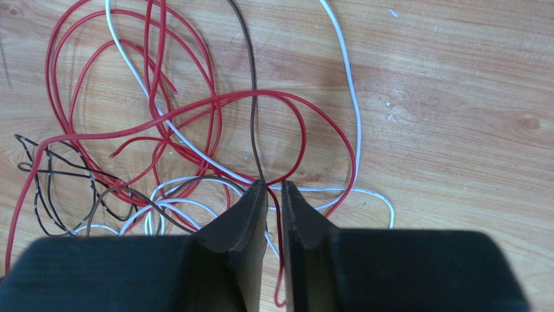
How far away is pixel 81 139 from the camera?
0.181 metres

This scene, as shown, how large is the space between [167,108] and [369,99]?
0.112 metres

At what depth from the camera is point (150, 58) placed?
152mm

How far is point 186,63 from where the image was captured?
14.9 centimetres

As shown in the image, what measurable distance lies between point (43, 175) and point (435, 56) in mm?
262

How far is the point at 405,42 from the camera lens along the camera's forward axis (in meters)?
0.126

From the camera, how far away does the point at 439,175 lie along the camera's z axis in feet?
0.481

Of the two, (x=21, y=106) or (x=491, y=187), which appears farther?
(x=21, y=106)

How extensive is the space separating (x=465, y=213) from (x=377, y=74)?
0.092 metres

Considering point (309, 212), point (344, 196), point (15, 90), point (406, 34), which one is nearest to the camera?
point (309, 212)

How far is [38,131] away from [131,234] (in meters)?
0.095

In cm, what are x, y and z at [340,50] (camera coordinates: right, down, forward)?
(3.2, -5.0, 13.3)

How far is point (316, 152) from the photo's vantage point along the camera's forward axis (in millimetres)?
155

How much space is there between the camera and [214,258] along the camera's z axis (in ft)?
0.142

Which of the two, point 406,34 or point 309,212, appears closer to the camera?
point 309,212

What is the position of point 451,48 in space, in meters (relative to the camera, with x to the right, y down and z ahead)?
(0.080, -0.048, 0.123)

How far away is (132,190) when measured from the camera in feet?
0.619

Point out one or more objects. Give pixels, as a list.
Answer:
- brown cable [252, 97]
- red cable [278, 214]
